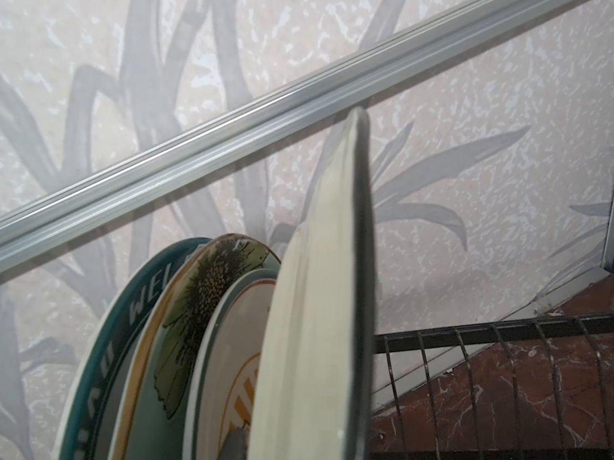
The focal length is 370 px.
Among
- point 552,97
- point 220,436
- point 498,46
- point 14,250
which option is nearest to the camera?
point 220,436

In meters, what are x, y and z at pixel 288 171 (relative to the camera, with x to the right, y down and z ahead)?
(-0.019, -0.052, 0.357)

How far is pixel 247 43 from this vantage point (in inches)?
11.85

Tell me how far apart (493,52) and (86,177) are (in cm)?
39.2

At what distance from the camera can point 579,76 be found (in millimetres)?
438

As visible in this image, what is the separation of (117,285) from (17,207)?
0.101 m

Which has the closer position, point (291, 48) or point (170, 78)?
point (170, 78)

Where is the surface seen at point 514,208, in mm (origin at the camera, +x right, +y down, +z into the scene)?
(260, -24, 490)

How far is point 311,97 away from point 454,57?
167mm

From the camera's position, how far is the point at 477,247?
0.495 metres

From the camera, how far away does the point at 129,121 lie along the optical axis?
0.950ft

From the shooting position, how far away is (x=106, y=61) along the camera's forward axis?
26.9 centimetres

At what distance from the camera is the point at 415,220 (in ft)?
1.445

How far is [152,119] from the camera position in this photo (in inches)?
11.62

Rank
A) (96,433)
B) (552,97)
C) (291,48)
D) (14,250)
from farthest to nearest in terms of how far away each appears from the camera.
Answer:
(552,97), (291,48), (14,250), (96,433)

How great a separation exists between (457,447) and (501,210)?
27.1 centimetres

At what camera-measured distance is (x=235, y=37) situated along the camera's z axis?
0.296 m

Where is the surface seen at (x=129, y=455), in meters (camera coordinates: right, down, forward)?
(-0.047, 0.055, 0.092)

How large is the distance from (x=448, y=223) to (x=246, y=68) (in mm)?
293

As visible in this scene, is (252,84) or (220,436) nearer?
(220,436)

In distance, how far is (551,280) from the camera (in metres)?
0.575

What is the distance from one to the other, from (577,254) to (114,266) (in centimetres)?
61.9
